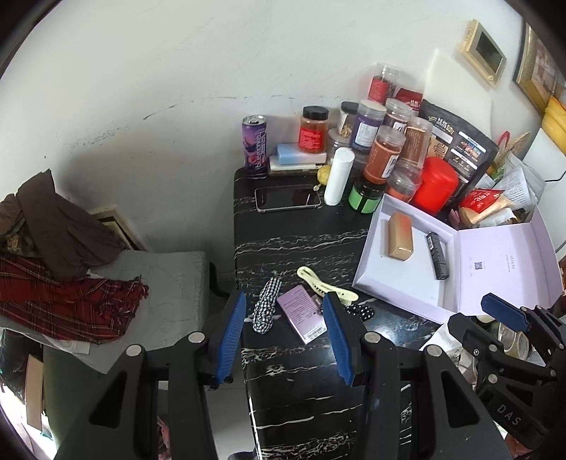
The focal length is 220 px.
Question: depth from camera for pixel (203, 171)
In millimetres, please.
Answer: Looks like 554 millimetres.

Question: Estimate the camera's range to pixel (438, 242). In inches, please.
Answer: Maybe 16.5 inches.

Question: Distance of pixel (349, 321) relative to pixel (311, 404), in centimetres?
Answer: 28.3 centimetres

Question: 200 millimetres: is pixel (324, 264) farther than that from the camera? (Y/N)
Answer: Y.

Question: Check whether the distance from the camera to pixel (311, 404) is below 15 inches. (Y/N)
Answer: Y.

